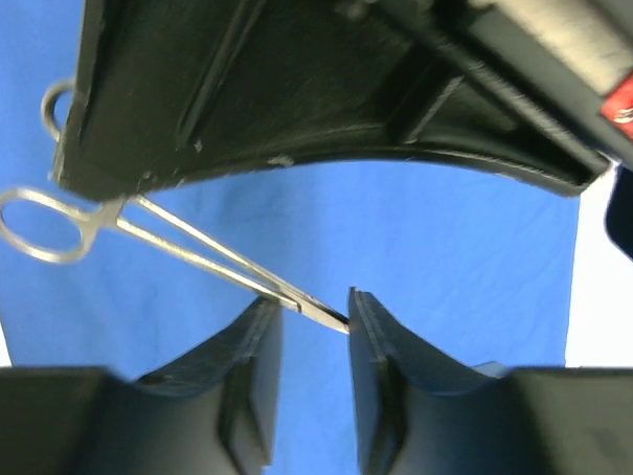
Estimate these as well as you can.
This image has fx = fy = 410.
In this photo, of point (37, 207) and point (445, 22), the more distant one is point (37, 207).
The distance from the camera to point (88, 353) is 0.282 m.
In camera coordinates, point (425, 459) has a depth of 0.057 m.
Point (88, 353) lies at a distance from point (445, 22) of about 0.303 m.
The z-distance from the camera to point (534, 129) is 0.081 m.
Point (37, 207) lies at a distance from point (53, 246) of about 0.026 m.
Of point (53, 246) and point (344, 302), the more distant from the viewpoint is point (344, 302).
